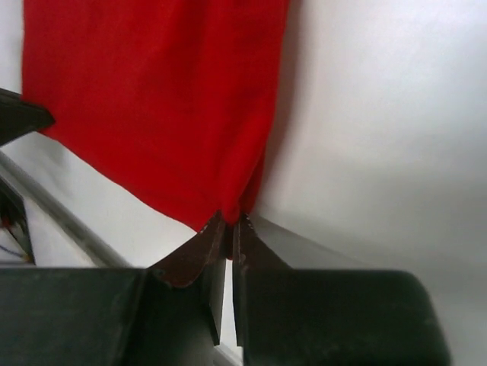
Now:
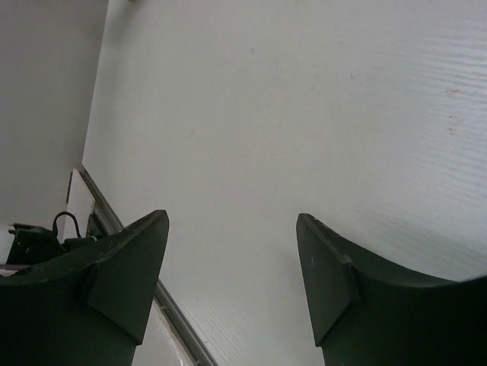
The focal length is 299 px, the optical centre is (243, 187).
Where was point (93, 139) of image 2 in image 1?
out of view
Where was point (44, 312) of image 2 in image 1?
on the gripper
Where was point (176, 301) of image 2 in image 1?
[90, 228]
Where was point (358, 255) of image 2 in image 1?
on the gripper
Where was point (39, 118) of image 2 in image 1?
out of view
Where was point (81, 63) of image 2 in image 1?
out of view
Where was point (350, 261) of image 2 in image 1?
on the gripper
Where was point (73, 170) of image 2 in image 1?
out of view
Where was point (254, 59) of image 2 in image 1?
out of view
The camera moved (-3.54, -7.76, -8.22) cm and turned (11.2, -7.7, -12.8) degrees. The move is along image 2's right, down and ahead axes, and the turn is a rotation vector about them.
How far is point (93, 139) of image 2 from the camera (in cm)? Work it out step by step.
In image 1: out of view, so can't triangulate
Depth ~ 68.2 cm
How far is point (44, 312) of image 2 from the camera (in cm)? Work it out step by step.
In image 1: it moves with the camera, so can't triangulate
Depth ~ 5.8 cm
